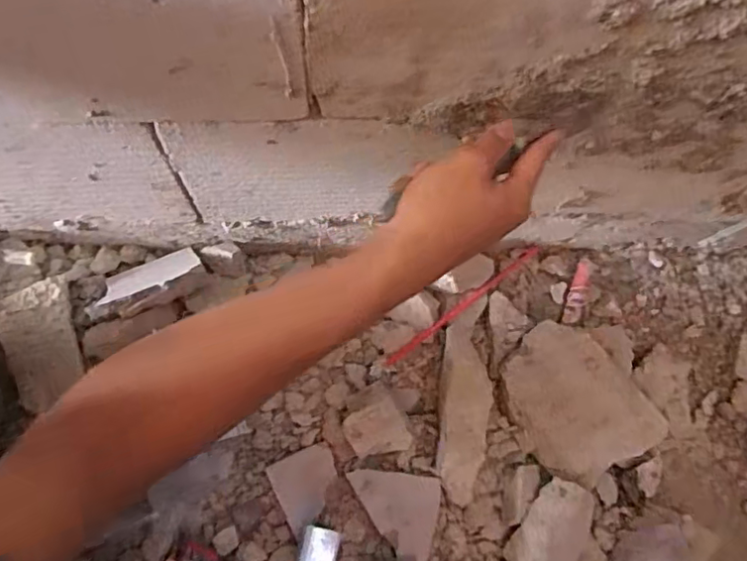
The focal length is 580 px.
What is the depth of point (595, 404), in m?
0.708
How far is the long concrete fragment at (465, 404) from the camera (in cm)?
70.5
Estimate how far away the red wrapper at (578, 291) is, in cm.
80.8
